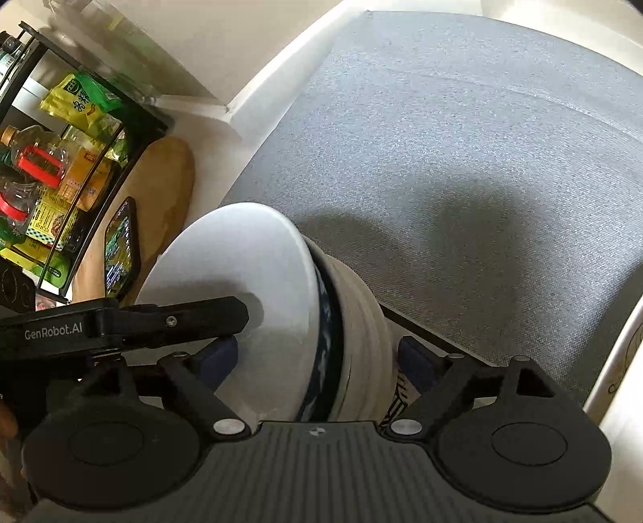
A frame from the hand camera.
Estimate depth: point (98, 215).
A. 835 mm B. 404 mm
B
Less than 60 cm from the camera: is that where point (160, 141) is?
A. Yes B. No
A
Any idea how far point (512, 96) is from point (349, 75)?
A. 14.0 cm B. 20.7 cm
A
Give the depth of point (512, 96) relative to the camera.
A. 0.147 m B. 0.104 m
A
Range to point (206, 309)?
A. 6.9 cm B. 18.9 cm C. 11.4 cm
C
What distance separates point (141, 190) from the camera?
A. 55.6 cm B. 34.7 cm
B
